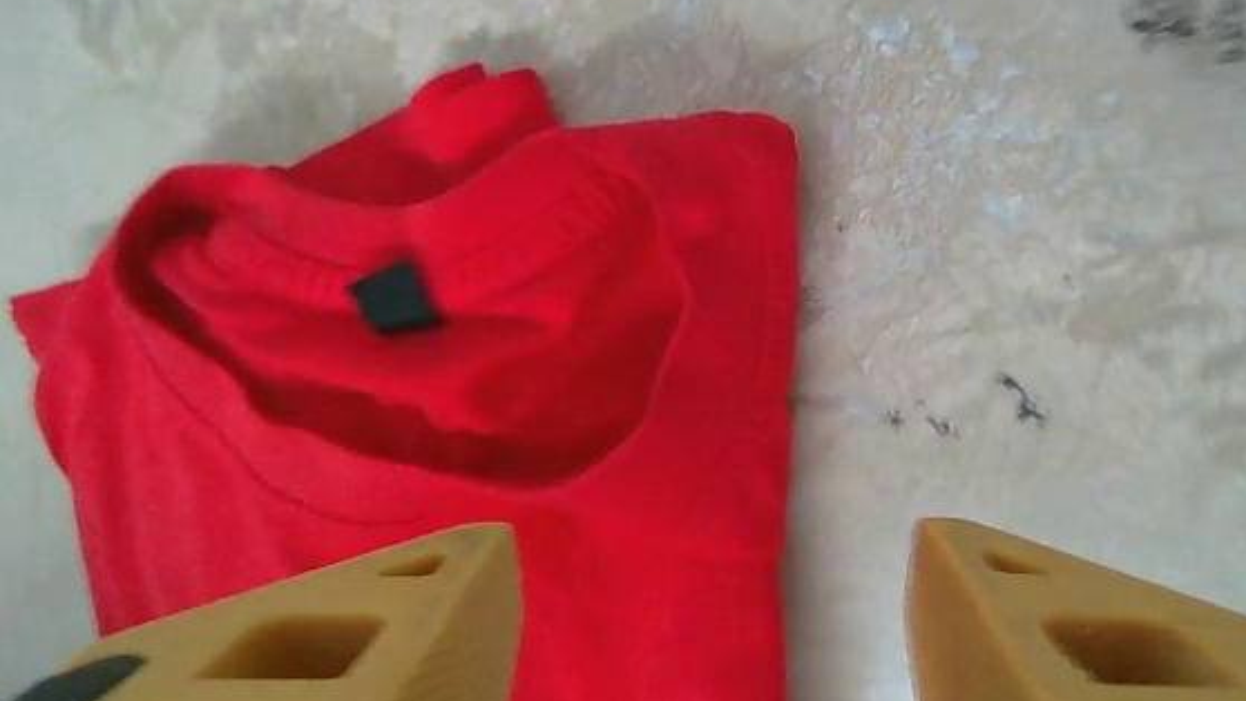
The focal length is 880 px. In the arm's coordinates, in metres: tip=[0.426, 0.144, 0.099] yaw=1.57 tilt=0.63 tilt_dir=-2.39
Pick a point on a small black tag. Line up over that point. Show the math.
Small black tag: pixel (394, 300)
Spot straight below the gripper: (921, 409)
Gap right in the image ≈ -0.109 m
Gap up in the image ≈ 0.020 m
Image right, in the arm's axes = (cos(yaw), sin(yaw)) = (cos(1.57), sin(1.57)) = (0.001, 1.000)
Image up, in the arm's axes = (-sin(yaw), cos(yaw)) = (-1.000, 0.001)
Move = gap right × image right + gap up × image up = -0.109 × (0.001, 1.000) + 0.020 × (-1.000, 0.001) = (-0.020, -0.109) m
Target = tip + move = (0.426, 0.144) + (-0.020, -0.109) = (0.406, 0.035) m
Distance to move = √((-0.020)² + (-0.109)²) = 0.111 m
Already lined up (within 0.02 m)? 0.111 ≥ 0.02, so no
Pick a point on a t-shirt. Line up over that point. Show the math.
T-shirt: pixel (588, 396)
Spot straight below the gripper: (921, 409)
Gap right in the image ≈ -0.069 m
Gap up in the image ≈ -0.001 m
Image right, in the arm's axes = (cos(yaw), sin(yaw)) = (cos(1.57), sin(1.57)) = (0.001, 1.000)
Image up, in the arm's axes = (-sin(yaw), cos(yaw)) = (-1.000, 0.001)
Move = gap right × image right + gap up × image up = -0.069 × (0.001, 1.000) + (-0.001) × (-1.000, 0.001) = (0.001, -0.069) m
Target = tip + move = (0.426, 0.144) + (0.001, -0.069) = (0.427, 0.075) m
Distance to move = √(0.001² + (-0.069)²) = 0.069 m
Already lined up (within 0.02 m)? 0.069 ≥ 0.02, so no
